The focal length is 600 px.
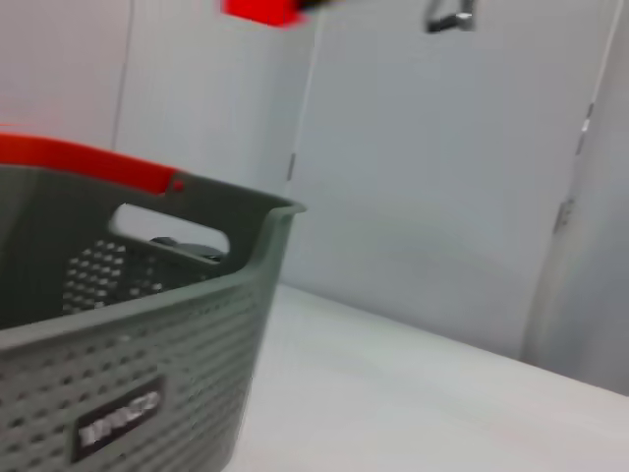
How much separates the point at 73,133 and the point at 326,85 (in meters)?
0.470

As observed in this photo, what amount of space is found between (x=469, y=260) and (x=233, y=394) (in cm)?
57.4

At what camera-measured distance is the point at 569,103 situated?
0.819 m

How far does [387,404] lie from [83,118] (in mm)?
395

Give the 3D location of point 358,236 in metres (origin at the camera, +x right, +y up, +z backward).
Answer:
(0.078, 0.006, -0.924)

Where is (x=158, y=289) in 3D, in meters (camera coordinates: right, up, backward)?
(-0.121, -0.040, -0.487)

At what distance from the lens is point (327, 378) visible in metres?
0.631

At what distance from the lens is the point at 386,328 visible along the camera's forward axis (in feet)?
2.761

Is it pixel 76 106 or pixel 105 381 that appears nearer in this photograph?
pixel 105 381

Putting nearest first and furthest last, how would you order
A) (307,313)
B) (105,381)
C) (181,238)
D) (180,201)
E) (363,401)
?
1. (105,381)
2. (180,201)
3. (363,401)
4. (181,238)
5. (307,313)

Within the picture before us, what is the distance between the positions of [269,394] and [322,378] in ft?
0.269

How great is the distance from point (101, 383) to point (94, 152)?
0.292 m

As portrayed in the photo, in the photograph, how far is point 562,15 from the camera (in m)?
0.809

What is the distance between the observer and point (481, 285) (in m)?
0.877

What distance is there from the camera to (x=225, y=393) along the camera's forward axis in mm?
371

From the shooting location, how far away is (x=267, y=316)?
1.343ft

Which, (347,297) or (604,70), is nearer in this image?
(604,70)

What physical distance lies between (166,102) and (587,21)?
564mm

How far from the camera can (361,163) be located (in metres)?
0.912

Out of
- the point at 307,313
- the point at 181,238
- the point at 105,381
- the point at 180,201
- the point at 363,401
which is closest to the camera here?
the point at 105,381

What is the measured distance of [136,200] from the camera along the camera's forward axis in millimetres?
487

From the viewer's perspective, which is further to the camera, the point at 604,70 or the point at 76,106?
the point at 604,70

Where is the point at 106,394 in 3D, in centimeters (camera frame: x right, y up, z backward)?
(-8.6, -6.6, -25.7)
